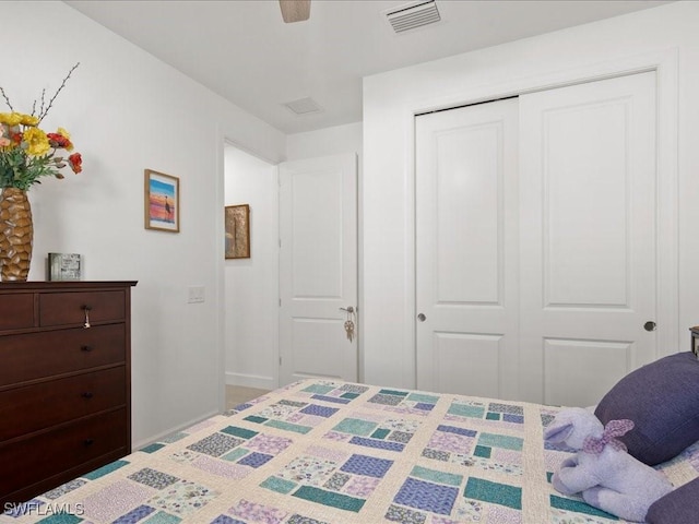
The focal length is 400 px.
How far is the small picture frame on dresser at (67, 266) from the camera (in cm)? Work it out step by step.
Edge pixels: (46, 266), (83, 266)
Real size: about 19.1 cm
Apparent size = 83 - 46 = 37 px
Distance = focal length * real size / apparent size = 400 * 19.1 / 37 = 206.5 cm
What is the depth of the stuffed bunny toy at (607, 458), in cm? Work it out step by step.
Edge pixels: (543, 432), (673, 488)
Real size: about 32.3 cm
Apparent size = sqrt((673 - 543)^2 + (488 - 432)^2) = 142 px
Distance = focal length * real size / apparent size = 400 * 32.3 / 142 = 91.0 cm
